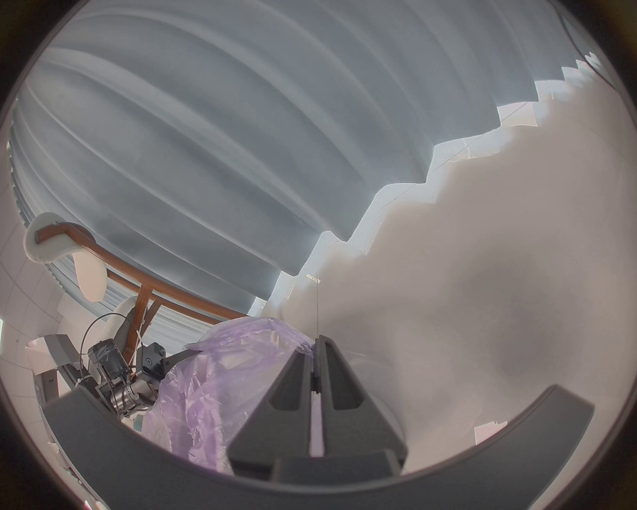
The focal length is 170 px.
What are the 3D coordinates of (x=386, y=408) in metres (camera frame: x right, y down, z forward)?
(0.100, 0.223, 0.188)

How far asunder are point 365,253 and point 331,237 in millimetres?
141

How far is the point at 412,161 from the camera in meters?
0.29

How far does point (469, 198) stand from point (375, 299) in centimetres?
25.1

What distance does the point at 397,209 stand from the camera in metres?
0.35

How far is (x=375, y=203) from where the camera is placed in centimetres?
40.9

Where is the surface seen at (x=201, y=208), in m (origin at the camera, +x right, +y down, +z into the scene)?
(-0.267, -0.107, 0.341)

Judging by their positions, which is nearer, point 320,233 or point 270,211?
point 270,211

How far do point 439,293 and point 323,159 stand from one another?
1.062 ft

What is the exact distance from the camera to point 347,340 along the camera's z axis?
0.30 metres

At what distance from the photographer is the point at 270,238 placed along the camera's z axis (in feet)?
1.41

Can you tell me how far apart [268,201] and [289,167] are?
0.13 meters

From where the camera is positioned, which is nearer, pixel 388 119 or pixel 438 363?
pixel 438 363

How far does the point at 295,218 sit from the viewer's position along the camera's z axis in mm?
440

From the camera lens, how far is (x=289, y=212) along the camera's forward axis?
430 millimetres

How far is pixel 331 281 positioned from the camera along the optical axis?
1.382ft

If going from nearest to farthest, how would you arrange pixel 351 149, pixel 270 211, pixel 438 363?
pixel 438 363 < pixel 351 149 < pixel 270 211

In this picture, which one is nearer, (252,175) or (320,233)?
(252,175)

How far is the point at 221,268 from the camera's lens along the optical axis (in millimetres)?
476

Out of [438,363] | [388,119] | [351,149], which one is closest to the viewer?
[438,363]

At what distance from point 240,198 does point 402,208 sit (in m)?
0.37

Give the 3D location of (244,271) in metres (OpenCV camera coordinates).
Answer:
(-0.232, 0.050, 0.510)

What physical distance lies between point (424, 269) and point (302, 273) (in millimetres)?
366
